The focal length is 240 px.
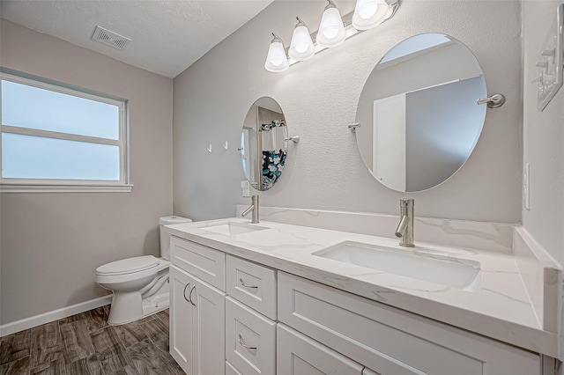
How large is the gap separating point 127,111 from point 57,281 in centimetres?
169

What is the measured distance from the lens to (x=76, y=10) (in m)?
1.73

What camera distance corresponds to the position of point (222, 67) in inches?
83.4

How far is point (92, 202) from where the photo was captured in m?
2.26

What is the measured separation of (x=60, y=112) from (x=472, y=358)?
3109 mm

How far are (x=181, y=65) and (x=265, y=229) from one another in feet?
6.92

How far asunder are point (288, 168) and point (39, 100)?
2.28 metres

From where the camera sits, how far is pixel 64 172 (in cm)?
219

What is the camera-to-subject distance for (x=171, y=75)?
2.73 meters

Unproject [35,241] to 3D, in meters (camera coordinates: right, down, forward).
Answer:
(-2.02, 0.44, 1.97)

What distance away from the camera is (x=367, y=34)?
119 cm

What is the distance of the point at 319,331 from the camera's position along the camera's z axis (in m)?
0.71

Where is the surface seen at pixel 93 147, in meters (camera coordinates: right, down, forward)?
(-1.85, -0.39, 2.36)

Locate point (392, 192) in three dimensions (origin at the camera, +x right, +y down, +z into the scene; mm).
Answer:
(509, 22, 1108)

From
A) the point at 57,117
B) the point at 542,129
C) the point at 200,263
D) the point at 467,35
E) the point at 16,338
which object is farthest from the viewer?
the point at 57,117

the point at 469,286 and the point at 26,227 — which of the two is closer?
the point at 469,286

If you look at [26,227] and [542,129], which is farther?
[26,227]

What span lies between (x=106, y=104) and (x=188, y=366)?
2.49 meters

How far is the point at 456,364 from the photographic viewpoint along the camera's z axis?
48 centimetres

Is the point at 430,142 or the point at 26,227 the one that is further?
the point at 26,227

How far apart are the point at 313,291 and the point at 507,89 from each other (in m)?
0.96

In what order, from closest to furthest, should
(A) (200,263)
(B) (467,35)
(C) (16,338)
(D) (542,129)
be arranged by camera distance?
(D) (542,129) → (B) (467,35) → (A) (200,263) → (C) (16,338)

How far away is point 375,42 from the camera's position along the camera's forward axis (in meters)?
1.16
